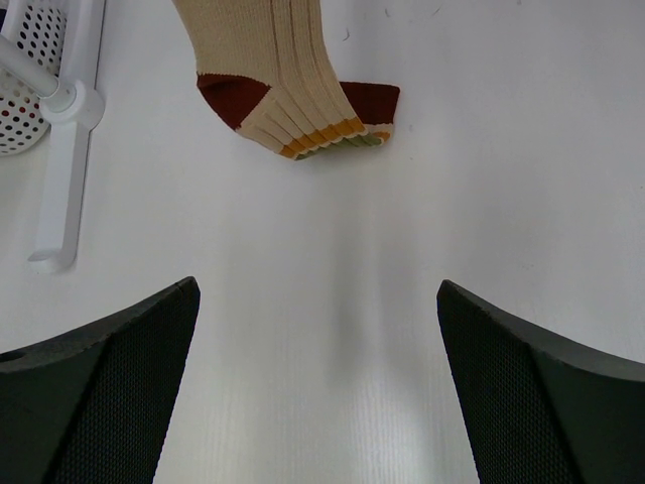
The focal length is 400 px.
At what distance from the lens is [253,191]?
1.165 ft

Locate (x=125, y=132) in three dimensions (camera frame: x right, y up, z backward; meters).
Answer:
(-0.210, 0.115, -0.413)

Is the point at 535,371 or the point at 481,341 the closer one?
the point at 535,371

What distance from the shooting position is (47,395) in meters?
0.069

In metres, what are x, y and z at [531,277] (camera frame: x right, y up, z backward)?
(0.148, -0.026, -0.280)

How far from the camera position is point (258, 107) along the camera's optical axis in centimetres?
24.3

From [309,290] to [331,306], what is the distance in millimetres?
21

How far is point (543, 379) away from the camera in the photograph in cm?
7.9

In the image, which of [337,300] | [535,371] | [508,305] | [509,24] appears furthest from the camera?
[509,24]

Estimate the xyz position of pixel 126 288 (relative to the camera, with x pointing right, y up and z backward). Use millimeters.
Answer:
(-183, -44, -363)

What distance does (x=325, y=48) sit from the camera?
22.4cm

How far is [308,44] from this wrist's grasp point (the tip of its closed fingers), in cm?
14.3

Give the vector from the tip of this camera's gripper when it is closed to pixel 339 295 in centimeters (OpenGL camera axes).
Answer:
(1.5, -2.5, -16.2)

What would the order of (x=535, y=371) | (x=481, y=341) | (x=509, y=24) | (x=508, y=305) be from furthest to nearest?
(x=509, y=24) → (x=508, y=305) → (x=481, y=341) → (x=535, y=371)

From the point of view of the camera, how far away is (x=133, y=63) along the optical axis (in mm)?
437

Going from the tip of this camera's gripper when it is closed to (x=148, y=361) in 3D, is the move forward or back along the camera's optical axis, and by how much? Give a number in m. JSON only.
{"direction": "back", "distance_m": 0.041}

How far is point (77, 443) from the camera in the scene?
0.078m

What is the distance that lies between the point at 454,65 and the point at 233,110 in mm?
204

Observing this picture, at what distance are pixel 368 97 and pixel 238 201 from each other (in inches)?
5.79

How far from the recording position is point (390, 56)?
35.5 cm

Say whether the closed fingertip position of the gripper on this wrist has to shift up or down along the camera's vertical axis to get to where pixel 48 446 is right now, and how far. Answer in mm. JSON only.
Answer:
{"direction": "down", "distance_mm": 19}

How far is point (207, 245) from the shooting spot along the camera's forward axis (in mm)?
353

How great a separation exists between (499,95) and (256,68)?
0.209m

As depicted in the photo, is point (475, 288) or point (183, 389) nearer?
point (475, 288)

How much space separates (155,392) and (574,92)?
0.351 meters

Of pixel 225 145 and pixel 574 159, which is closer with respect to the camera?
pixel 574 159

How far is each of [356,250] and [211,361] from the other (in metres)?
0.150
